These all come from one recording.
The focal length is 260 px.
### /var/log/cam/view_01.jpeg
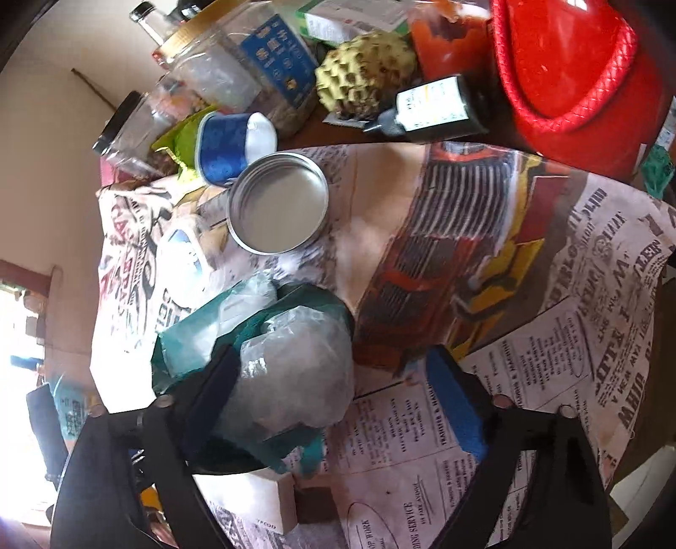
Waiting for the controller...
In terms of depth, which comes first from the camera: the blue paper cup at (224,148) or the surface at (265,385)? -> The surface at (265,385).
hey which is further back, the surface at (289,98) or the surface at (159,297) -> The surface at (159,297).
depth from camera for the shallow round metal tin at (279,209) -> 17.8 centimetres.
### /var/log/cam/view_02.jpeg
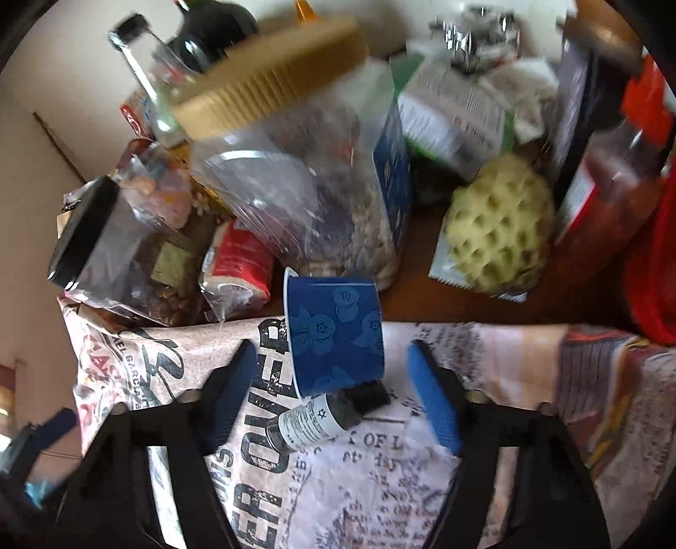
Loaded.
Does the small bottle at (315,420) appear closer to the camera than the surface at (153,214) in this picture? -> Yes.
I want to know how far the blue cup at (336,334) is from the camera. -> 11.0 centimetres.
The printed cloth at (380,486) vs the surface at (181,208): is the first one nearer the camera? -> Yes.
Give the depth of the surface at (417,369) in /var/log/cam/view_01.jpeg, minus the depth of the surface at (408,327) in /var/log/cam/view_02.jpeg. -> -2.8 centimetres.
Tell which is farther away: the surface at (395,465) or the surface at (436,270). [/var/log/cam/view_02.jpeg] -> The surface at (436,270).
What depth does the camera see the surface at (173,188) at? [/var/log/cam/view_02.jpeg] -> 17.5 centimetres.
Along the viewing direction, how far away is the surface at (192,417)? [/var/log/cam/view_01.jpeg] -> 6.5 centimetres.
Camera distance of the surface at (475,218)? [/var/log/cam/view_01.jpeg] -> 13.3 centimetres.
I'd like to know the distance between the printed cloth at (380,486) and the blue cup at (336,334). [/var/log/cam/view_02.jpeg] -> 10.9 centimetres.
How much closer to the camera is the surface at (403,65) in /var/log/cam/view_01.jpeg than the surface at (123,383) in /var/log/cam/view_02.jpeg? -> 8.5 centimetres.
